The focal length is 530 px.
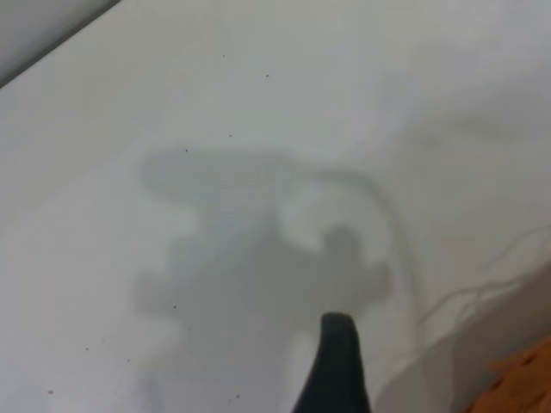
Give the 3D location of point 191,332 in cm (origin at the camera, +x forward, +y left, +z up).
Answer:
(34.6, 5.9, -7.9)

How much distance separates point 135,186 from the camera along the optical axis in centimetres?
34.5

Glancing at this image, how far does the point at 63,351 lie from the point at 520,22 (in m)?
0.376

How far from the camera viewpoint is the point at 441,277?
0.358 m

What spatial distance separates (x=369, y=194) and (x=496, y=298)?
111 millimetres

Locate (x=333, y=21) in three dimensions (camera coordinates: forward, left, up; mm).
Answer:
(359, -35, 130)

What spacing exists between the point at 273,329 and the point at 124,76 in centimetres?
19.3

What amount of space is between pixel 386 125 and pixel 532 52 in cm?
11.3

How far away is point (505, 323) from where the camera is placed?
360 millimetres

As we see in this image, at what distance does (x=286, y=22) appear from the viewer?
35.6 centimetres

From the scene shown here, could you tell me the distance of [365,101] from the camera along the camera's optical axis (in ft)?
1.176

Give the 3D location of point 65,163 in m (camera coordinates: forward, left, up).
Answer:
(0.342, 0.139, 0.032)

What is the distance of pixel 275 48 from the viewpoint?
1.165 feet

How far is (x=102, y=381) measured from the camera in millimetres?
342

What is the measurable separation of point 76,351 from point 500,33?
0.354 metres

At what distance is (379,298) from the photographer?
0.356 meters

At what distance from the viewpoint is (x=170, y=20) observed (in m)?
0.350

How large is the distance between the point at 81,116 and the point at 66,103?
12mm
